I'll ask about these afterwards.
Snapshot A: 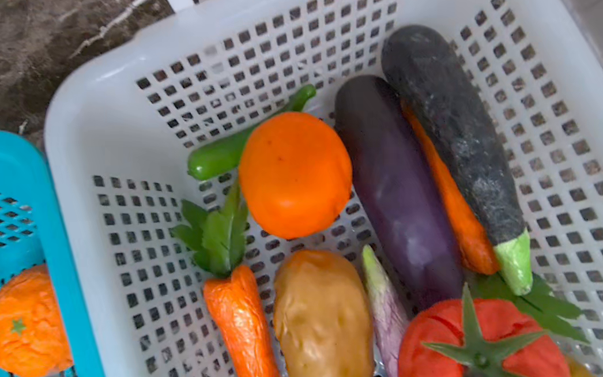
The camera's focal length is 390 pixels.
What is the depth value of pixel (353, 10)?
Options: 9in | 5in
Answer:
9in
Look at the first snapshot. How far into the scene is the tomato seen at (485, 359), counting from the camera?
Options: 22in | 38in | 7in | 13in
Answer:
7in
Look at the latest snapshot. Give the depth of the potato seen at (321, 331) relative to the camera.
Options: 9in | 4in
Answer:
9in
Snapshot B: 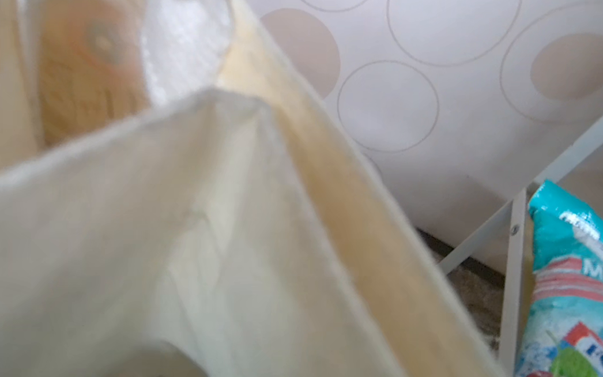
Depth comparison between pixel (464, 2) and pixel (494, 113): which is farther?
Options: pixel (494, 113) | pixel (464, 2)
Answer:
pixel (494, 113)
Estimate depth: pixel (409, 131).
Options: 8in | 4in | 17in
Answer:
17in
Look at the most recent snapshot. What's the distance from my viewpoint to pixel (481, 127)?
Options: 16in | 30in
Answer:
16in
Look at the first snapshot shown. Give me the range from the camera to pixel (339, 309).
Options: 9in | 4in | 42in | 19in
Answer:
9in
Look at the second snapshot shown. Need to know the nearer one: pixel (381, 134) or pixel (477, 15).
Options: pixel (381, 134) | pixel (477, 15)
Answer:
pixel (477, 15)
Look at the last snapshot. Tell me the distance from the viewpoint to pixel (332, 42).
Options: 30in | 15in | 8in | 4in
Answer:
15in
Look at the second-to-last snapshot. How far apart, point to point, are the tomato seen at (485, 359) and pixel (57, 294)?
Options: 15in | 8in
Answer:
8in
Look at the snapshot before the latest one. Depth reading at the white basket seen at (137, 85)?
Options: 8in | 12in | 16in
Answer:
8in
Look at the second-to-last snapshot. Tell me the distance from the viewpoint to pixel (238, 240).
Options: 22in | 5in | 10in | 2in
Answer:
10in
